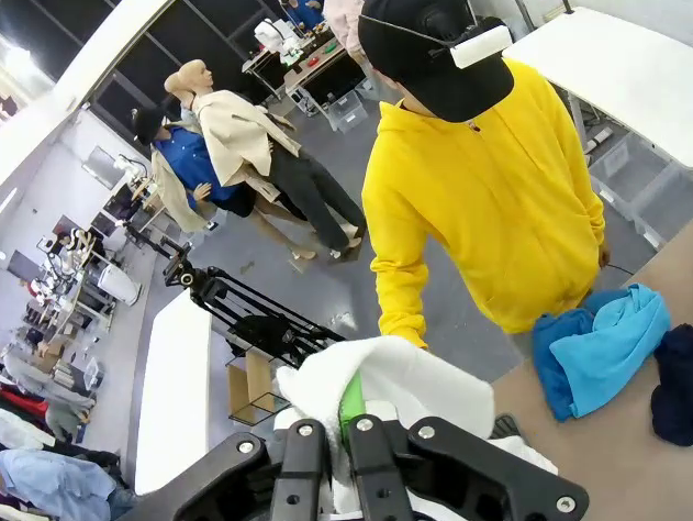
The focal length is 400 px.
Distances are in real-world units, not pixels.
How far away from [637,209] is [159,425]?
235.8 centimetres

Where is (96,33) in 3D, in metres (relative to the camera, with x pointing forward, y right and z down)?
(3.873, -3.293, -3.002)

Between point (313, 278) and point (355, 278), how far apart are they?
0.36m

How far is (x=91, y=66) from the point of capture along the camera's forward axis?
412.7 cm

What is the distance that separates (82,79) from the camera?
419.8 centimetres

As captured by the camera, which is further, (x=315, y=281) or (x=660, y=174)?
(x=315, y=281)

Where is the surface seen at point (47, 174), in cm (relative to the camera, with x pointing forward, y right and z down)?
(442.3, -424.5, -123.8)

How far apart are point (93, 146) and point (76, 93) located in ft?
2.79

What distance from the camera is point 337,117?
12.448 feet

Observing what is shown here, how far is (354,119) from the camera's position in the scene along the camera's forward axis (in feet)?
12.32

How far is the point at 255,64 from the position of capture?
420.6 centimetres

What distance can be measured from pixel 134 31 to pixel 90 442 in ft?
16.62

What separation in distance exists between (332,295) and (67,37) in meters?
5.00

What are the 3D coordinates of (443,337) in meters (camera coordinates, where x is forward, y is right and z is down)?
(1.939, 0.488, 0.390)

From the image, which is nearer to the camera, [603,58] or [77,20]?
[603,58]

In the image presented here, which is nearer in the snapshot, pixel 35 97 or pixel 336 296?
pixel 336 296

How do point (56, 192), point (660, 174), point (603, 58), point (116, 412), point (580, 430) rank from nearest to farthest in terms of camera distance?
point (580, 430), point (603, 58), point (660, 174), point (116, 412), point (56, 192)

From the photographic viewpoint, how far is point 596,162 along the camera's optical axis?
5.436 ft

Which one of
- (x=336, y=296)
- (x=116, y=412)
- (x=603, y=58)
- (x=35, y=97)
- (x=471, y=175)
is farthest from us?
(x=35, y=97)

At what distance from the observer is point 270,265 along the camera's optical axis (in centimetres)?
309.9

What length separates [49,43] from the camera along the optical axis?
12.105ft

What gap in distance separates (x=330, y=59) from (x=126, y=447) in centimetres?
413.8

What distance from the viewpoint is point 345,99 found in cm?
393.4
